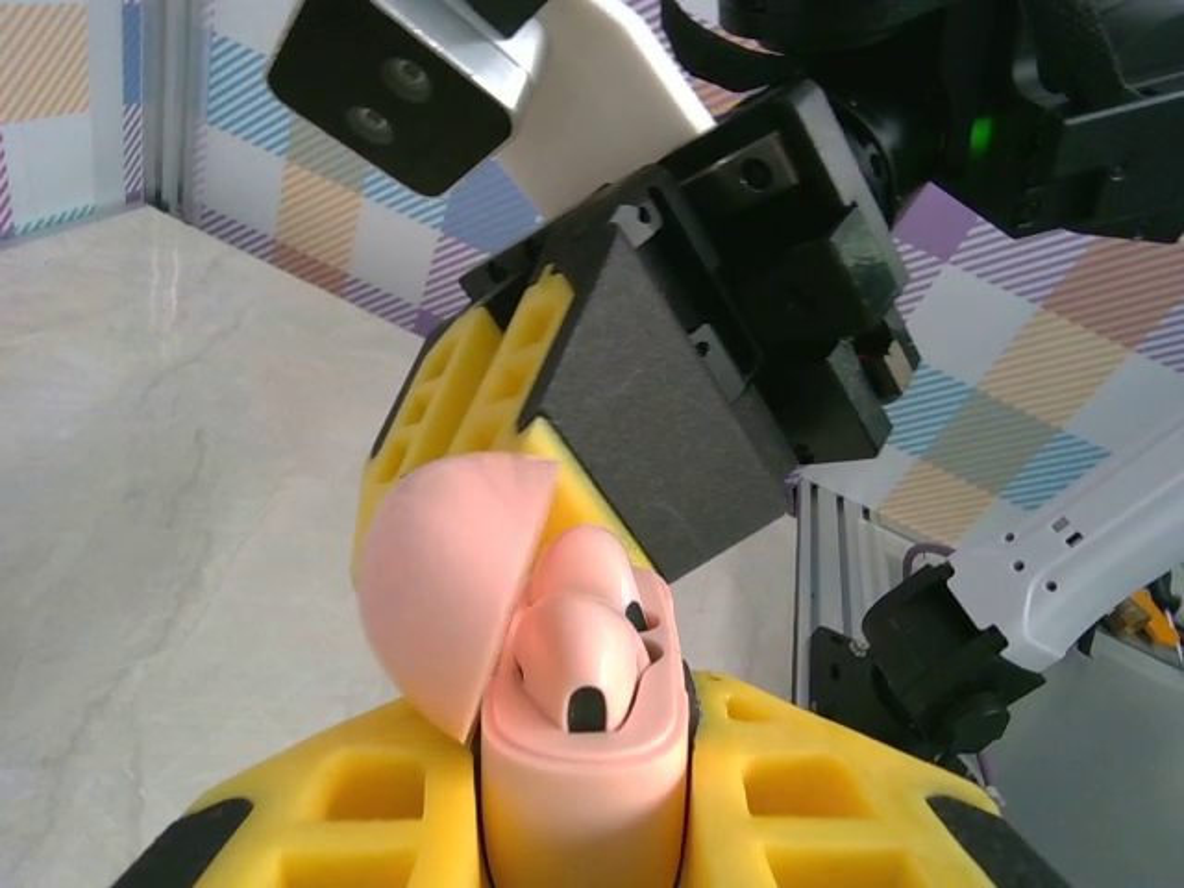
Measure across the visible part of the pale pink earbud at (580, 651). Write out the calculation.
Real span ≈ 1.2 cm
Endpoints: (580, 594), (580, 731)
Apparent span = 731 - 594 = 137 px
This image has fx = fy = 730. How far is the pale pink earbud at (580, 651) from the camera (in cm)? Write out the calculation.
Distance from the camera = focal length · real span / apparent span = 730 · 1.2 / 137 = 6.4 cm
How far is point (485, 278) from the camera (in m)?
0.173
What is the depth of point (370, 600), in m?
0.068
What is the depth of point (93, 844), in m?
0.305
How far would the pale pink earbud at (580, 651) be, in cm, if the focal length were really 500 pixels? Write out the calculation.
Distance from the camera = focal length · real span / apparent span = 500 · 1.2 / 137 = 4.4 cm
